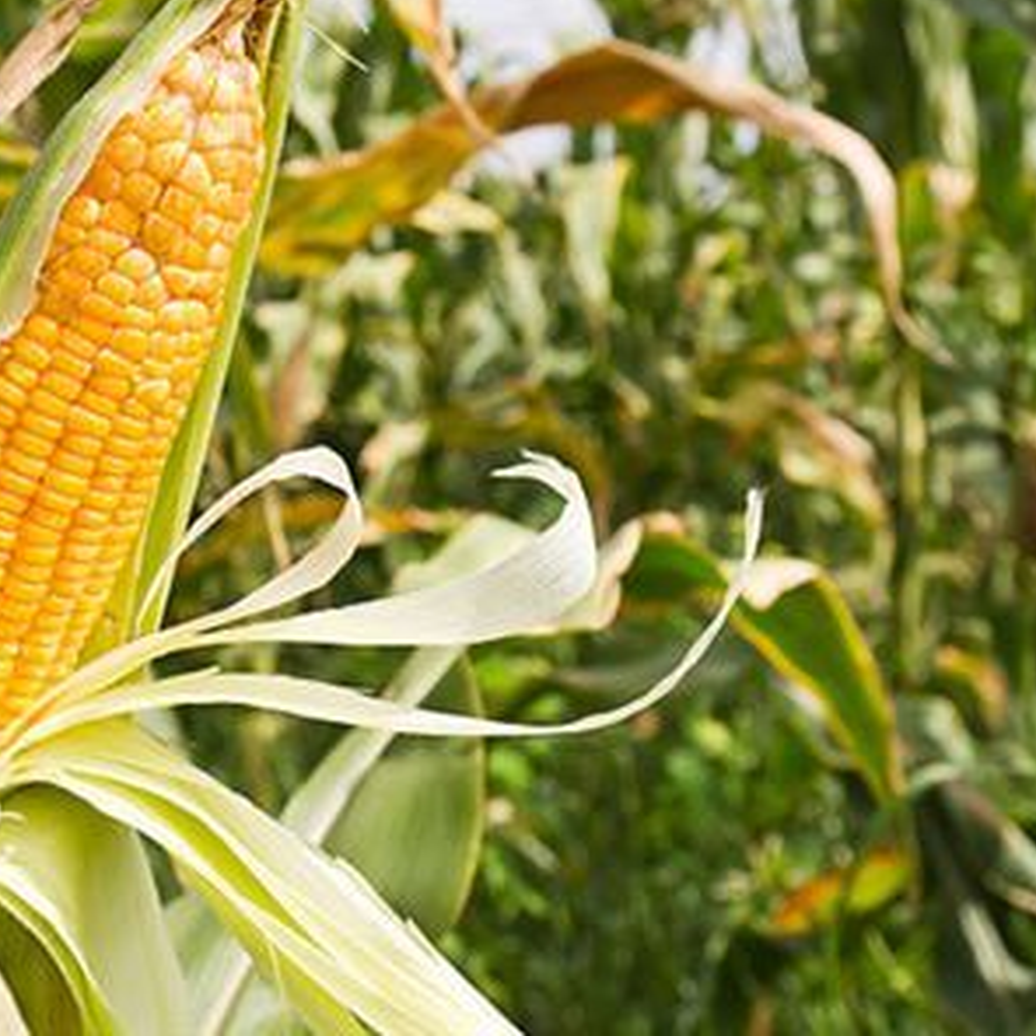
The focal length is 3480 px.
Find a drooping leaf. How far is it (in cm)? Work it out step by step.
Location: (554, 99)
Edge pixels: (281, 183), (848, 127)
Apparent size = sqrt((848 - 281)**2 + (183 - 127)**2) = 570 px
Actual size ~ 25.4 cm
Depth = focal length * actual size / apparent size = 3480 * 25.4 / 570 = 155.1 cm
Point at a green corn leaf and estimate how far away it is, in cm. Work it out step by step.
Location: (792, 642)
Edge pixels: (645, 523), (904, 768)
Apparent size = sqrt((904 - 645)**2 + (768 - 523)**2) = 357 px
Actual size ~ 14.5 cm
Depth = focal length * actual size / apparent size = 3480 * 14.5 / 357 = 141.3 cm
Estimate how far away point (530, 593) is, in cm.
92.9
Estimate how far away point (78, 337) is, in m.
0.921
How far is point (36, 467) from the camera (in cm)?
92.6
